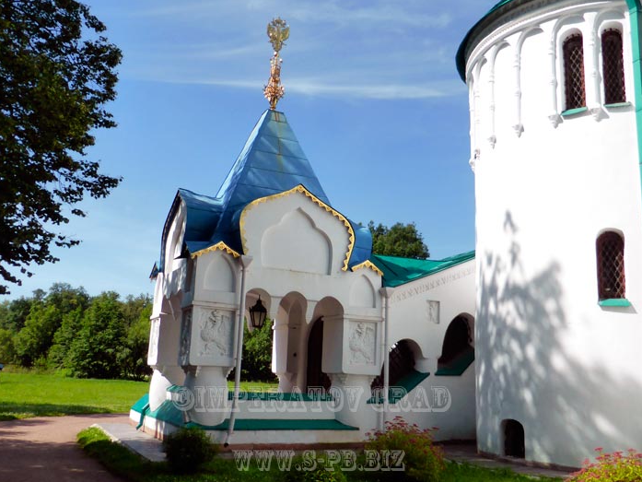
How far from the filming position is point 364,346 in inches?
496

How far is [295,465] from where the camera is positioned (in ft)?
23.7

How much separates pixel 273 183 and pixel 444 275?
4.52 m

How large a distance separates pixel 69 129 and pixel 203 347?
455cm

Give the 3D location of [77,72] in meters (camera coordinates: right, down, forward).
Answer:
(-4.74, -3.28, 11.53)

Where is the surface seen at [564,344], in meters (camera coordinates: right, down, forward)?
(4.16, 1.77, 10.51)

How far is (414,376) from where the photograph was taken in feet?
44.7

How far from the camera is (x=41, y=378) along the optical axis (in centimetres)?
3839

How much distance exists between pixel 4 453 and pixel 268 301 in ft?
19.1

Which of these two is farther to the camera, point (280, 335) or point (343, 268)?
point (280, 335)

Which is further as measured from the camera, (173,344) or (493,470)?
(173,344)

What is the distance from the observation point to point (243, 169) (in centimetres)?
1331

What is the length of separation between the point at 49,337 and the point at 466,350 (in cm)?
5390

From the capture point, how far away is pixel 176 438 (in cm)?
929

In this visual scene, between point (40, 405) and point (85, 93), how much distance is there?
1466 centimetres

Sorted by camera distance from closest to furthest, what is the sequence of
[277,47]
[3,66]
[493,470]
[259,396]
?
[3,66] → [493,470] → [259,396] → [277,47]

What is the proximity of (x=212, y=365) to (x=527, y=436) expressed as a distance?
5.77 metres

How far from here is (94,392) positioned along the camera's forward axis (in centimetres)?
2937

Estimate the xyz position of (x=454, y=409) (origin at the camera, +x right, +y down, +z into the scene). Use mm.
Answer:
(2981, 3772, 13636)

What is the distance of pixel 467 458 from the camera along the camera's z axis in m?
11.5

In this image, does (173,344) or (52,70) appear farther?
(173,344)

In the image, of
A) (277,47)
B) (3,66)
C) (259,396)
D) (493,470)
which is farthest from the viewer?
(277,47)

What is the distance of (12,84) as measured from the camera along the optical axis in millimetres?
8612
